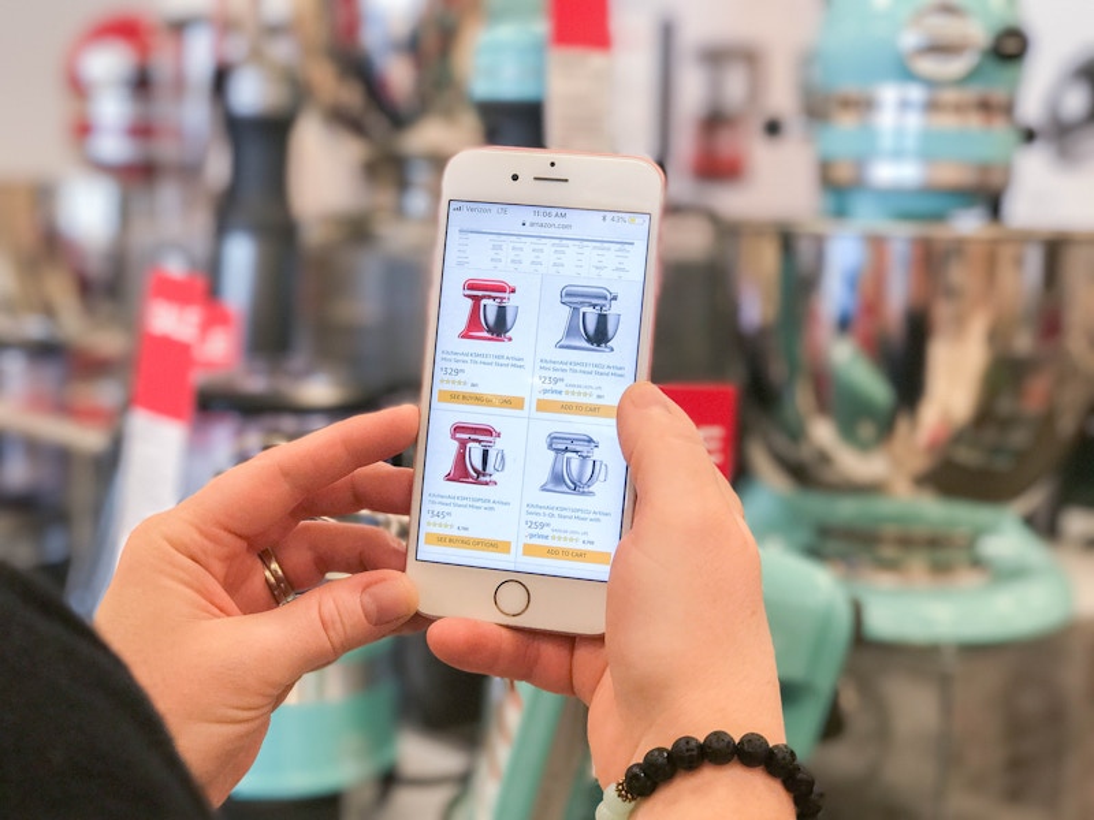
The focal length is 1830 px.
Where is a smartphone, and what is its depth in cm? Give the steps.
Position in the image: (531, 381)
Endpoints: (506, 623), (559, 152)
Span in pixels = sqrt((559 - 506)**2 + (623 - 152)**2) = 474 px
Physical span ~ 13.6 cm
Depth = focal length * physical span / span in pixels = 1830 * 13.6 / 474 = 52.5 cm
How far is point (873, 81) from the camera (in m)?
0.75
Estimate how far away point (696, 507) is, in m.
0.47
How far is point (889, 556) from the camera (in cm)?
77.7
